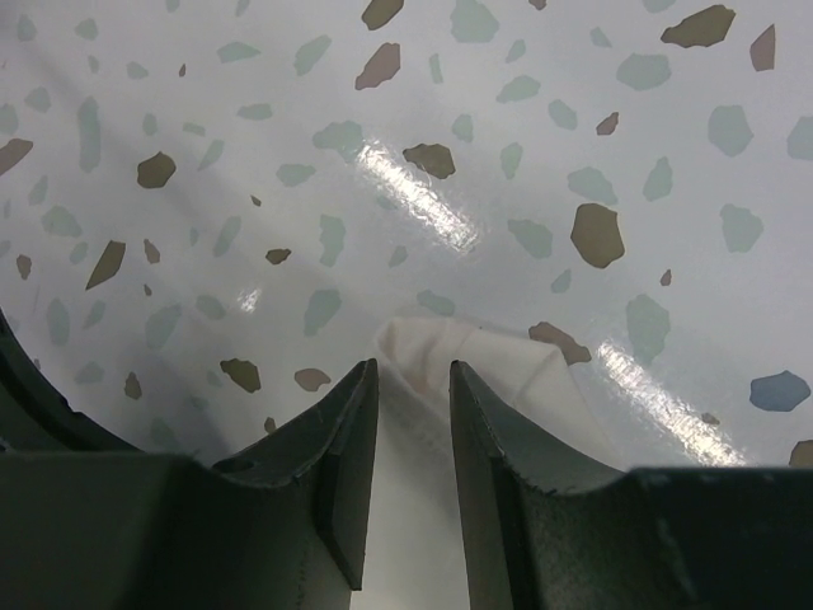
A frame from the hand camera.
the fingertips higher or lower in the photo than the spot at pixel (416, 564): higher
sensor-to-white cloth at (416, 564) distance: 17.5 centimetres
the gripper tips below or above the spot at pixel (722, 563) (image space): above
